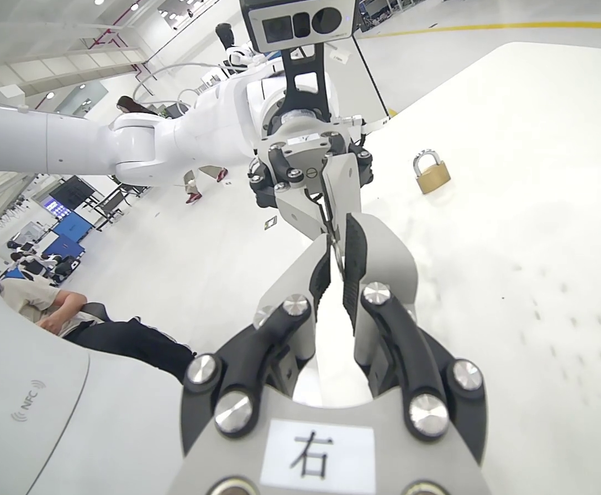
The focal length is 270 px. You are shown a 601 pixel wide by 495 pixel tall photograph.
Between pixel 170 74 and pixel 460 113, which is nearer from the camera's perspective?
pixel 460 113

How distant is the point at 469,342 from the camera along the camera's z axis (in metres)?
0.220

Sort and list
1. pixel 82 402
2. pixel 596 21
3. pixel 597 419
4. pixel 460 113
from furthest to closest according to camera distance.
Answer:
pixel 596 21 > pixel 460 113 > pixel 82 402 > pixel 597 419

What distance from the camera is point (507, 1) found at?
2470 millimetres

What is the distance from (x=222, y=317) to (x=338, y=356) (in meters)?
1.761

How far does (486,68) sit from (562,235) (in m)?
0.459

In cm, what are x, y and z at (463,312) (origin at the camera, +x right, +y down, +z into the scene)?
(15.7, 6.2, 23.8)

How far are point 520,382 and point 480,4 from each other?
15.825ft

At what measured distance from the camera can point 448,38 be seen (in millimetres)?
2690

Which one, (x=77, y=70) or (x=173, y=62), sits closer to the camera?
(x=77, y=70)

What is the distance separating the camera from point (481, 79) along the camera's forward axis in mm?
455

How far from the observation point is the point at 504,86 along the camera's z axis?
1.305ft

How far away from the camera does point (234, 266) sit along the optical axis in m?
2.310

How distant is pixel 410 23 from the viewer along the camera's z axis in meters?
4.043

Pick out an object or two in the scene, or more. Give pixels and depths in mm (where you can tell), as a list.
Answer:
- brass padlock [431,171]: 349 mm
- key [340,256]

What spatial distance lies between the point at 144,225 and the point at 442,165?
560.6 cm

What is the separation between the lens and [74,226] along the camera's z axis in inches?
204.23

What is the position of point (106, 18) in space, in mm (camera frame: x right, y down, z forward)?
(-4097, -4772, 5038)
